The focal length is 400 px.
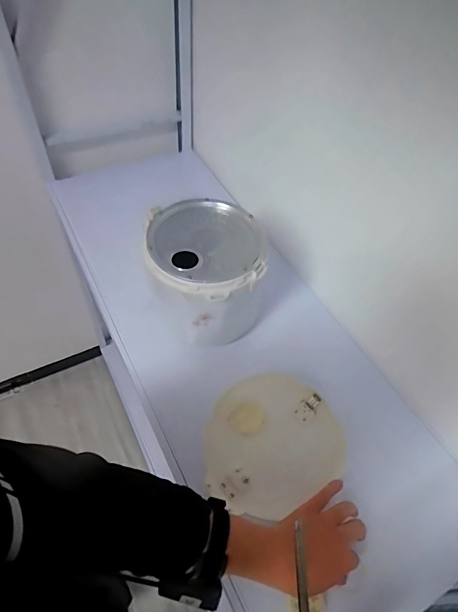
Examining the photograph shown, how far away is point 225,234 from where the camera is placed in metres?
0.671

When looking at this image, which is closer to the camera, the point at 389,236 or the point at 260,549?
the point at 260,549

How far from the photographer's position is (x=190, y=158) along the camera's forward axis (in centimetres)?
118.7

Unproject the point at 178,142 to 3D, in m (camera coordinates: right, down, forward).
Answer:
(-0.143, -0.458, 1.137)

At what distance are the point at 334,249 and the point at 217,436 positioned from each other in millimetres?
1096

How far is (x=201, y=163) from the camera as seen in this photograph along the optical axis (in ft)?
4.009

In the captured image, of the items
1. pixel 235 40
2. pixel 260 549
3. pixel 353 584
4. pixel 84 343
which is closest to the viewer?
pixel 260 549

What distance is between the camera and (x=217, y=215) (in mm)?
690

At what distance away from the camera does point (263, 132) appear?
3.914 feet

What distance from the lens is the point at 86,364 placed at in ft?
6.313

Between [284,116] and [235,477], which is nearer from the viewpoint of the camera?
[235,477]

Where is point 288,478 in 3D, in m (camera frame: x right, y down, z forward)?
(0.087, 0.252, 0.593)

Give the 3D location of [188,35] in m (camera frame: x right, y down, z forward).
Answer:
(-0.085, -0.564, 0.842)

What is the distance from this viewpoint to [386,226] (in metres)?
1.461

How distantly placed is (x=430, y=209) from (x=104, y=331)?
1.320 metres

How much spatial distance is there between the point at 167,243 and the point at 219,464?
0.347 metres

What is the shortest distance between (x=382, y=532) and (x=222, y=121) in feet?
3.315

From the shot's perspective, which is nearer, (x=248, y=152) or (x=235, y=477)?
(x=235, y=477)

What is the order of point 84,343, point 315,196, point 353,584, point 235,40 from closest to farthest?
point 353,584 → point 235,40 → point 315,196 → point 84,343

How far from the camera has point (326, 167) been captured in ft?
4.395

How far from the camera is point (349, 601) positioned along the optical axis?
539mm

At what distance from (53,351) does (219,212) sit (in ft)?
4.251

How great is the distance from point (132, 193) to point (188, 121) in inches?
11.86
